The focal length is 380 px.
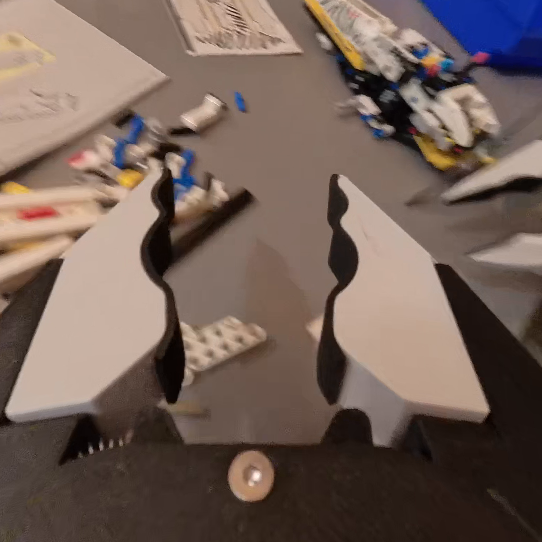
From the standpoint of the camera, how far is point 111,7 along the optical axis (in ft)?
0.909

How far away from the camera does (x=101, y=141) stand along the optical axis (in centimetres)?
21.4

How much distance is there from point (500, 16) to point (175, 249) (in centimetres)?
41.9

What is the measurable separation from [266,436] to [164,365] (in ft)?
0.418

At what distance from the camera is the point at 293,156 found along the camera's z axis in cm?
26.6

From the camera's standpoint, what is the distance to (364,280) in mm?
89

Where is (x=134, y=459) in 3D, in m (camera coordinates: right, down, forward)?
(-0.019, 0.025, 0.055)

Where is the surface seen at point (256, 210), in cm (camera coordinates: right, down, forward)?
(-0.9, -4.0, 23.6)

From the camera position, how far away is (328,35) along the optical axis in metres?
0.317

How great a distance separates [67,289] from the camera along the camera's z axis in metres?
0.084

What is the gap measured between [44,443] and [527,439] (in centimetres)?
7.2

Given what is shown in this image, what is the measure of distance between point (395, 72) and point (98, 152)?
21.7 cm

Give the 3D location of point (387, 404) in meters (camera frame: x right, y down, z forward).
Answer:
(0.020, 0.022, 0.070)

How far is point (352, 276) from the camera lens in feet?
0.333

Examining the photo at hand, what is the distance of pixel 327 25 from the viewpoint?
30.5 centimetres

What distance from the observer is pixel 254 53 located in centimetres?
30.4
